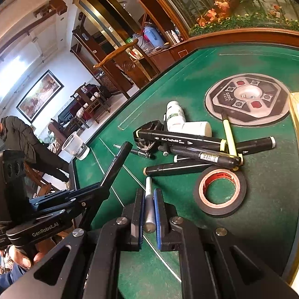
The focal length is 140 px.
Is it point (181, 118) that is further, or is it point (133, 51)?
point (133, 51)

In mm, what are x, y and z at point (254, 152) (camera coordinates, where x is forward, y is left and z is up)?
(142, -131, -2)

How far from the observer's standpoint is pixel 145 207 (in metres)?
0.101

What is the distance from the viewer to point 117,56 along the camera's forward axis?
3.218 ft

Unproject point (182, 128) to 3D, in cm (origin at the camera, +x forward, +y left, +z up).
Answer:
(19.7, -4.7, 3.0)

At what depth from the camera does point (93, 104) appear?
2996 mm

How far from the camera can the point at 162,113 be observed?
1.075ft

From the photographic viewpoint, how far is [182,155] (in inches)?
7.36

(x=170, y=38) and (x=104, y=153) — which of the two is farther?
(x=170, y=38)

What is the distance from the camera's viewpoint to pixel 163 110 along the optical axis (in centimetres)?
33.3

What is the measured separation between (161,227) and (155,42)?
6.164 feet

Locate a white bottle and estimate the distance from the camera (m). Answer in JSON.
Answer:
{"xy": [174, 115], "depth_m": 0.233}

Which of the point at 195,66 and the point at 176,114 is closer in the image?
the point at 176,114

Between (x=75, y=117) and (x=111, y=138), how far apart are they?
364.9 cm

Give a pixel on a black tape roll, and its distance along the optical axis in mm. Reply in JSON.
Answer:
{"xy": [220, 191], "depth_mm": 144}

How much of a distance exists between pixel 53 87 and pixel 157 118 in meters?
4.955

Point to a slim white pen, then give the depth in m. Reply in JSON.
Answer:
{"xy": [148, 196], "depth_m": 0.118}

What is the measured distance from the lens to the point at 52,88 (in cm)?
354.3

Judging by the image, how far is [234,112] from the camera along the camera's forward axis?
0.204 metres

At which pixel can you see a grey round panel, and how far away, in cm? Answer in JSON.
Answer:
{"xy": [247, 99], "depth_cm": 20.3}

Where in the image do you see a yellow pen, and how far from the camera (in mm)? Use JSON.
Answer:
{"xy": [230, 136], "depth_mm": 159}

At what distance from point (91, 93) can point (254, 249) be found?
11.930 ft
